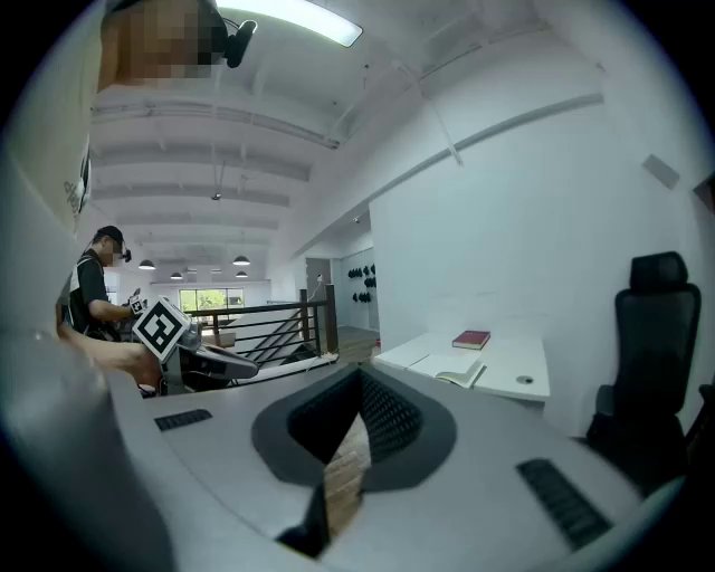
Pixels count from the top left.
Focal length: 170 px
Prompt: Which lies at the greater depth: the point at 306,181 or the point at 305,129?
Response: The point at 306,181, I'd say.

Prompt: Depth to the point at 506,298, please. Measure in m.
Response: Roughly 0.81m.

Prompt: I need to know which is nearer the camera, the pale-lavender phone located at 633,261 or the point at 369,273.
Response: I'd need a view that shows the pale-lavender phone, and this one doesn't.

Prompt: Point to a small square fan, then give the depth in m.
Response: I don't see any small square fan in this image.

